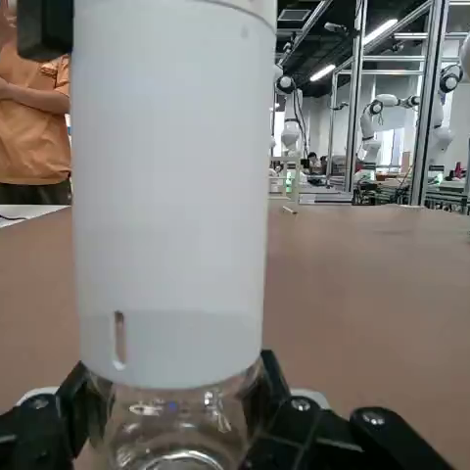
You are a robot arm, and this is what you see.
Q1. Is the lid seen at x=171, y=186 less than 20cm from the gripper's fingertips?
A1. Yes

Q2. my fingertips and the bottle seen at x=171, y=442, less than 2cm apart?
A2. No

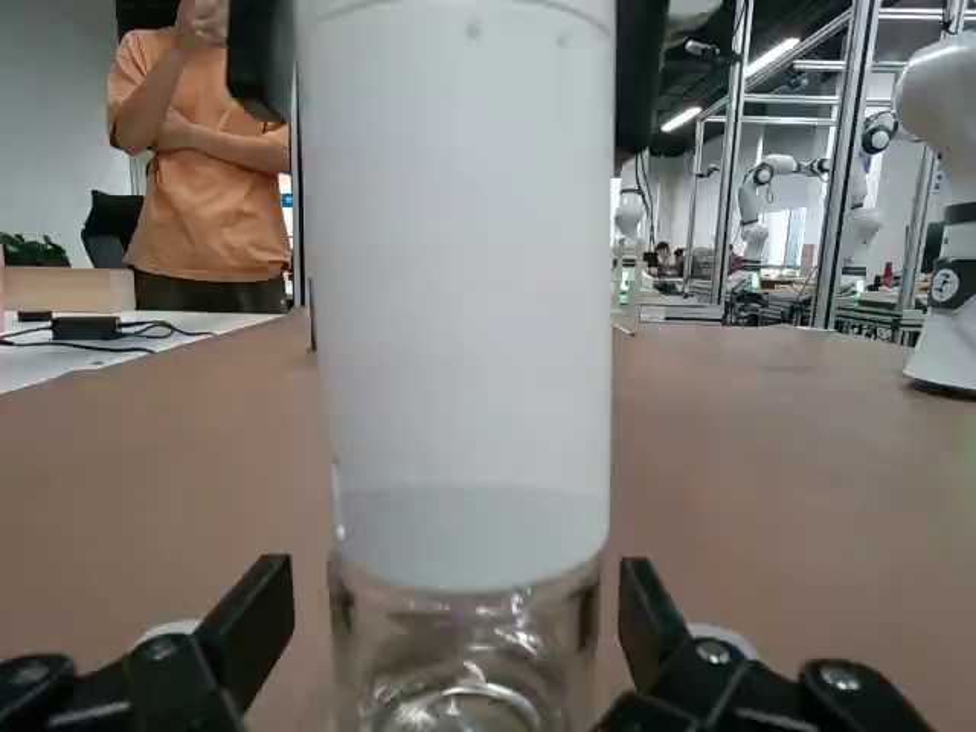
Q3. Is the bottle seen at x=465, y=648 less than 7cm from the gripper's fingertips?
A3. Yes

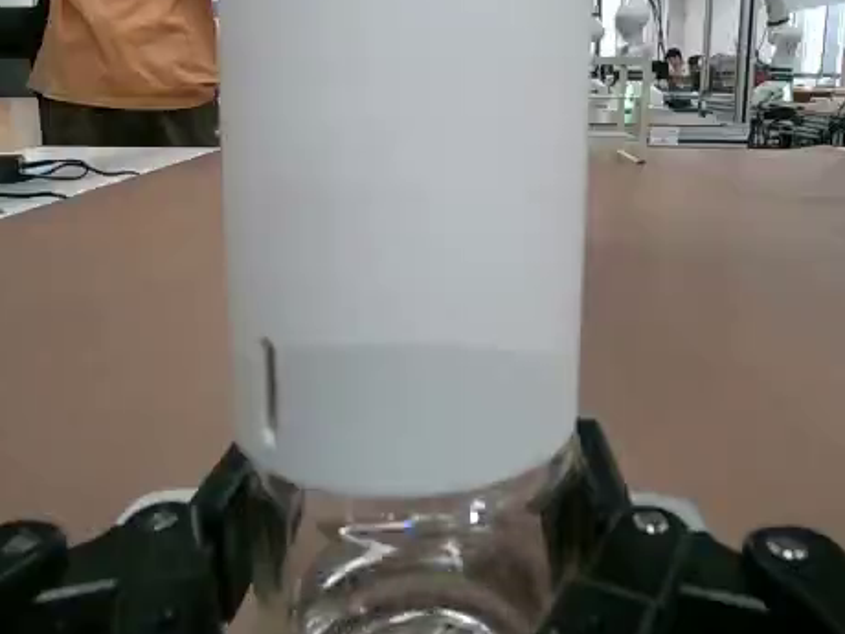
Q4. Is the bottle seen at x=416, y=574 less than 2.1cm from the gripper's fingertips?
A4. No

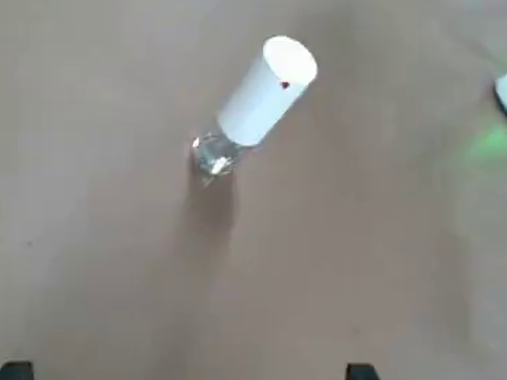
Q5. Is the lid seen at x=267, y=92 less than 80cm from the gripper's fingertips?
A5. Yes

